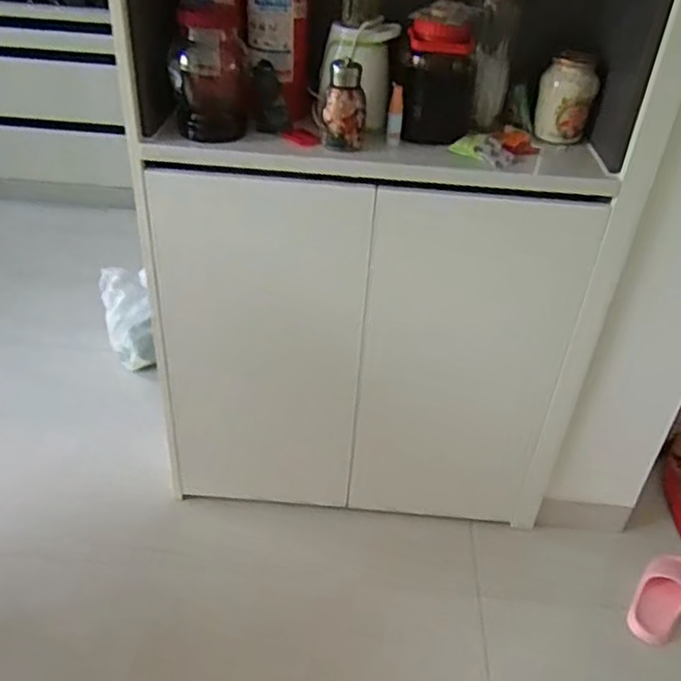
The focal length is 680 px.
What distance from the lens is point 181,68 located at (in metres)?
1.124

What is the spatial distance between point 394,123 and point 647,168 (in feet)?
1.379

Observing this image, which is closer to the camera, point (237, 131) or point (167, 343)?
point (237, 131)

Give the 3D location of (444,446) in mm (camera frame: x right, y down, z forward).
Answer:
(236, 242, 1544)

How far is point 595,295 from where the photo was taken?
1.239m

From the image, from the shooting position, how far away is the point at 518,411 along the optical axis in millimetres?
1433

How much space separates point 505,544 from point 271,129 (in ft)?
3.391

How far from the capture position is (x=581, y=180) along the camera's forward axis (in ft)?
3.853

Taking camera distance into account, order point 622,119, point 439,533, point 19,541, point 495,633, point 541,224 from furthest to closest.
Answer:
point 19,541 > point 439,533 > point 495,633 > point 541,224 > point 622,119

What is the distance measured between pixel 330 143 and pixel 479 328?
489 mm

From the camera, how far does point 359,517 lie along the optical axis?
5.333 feet

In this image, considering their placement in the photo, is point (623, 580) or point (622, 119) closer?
point (622, 119)

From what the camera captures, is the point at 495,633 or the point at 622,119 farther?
the point at 495,633

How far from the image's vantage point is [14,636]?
1356 millimetres

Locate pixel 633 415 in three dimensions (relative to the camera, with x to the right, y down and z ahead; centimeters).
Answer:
(60.6, 15.5, 140.6)

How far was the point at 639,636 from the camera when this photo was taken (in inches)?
55.49

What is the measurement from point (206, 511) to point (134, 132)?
0.850 meters

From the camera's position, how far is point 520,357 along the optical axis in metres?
1.386

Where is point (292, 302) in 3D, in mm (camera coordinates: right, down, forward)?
(-91, -73, 1296)

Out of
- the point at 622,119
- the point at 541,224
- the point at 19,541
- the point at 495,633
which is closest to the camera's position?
the point at 622,119

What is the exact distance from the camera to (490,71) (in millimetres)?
1229

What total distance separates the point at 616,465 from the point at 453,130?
0.793 m
